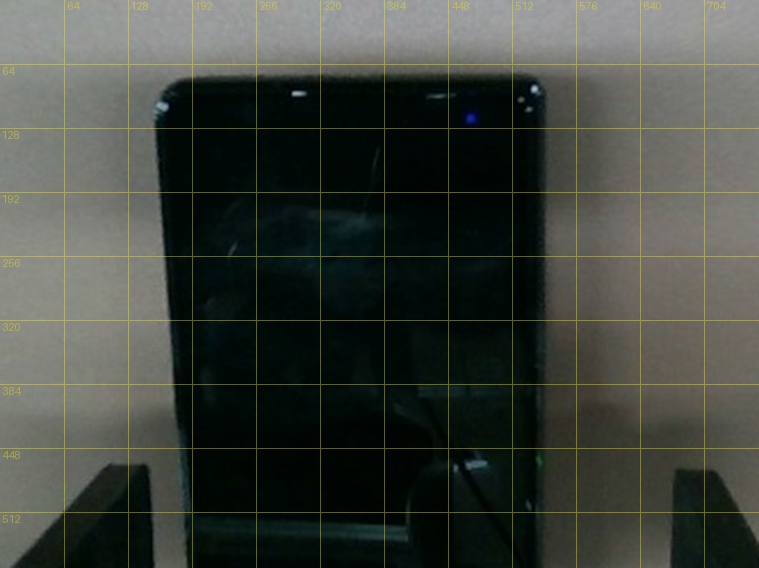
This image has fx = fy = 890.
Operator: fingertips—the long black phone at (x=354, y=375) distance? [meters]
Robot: Estimated at 0.03 m.
